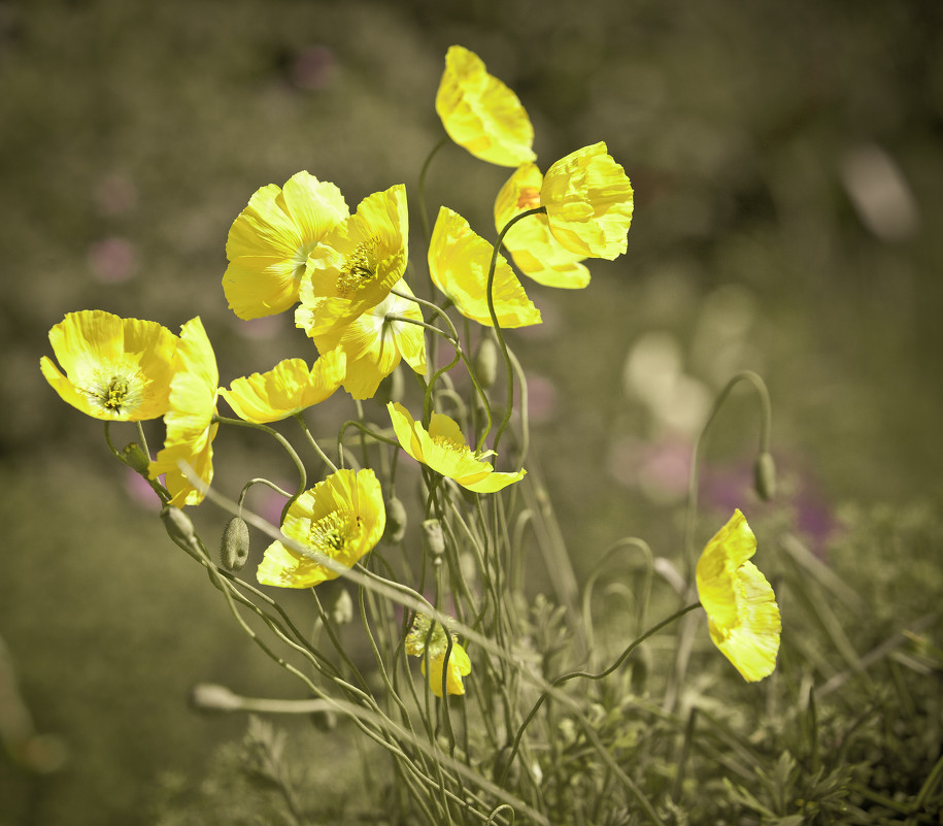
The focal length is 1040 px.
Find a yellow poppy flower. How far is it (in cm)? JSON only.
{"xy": [189, 416], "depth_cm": 36.7}
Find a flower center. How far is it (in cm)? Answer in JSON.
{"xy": [358, 268], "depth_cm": 39.2}
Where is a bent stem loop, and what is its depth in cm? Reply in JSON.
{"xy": [587, 676], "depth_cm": 39.8}
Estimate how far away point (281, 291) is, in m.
0.419
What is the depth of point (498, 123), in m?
0.449
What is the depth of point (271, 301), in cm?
41.7
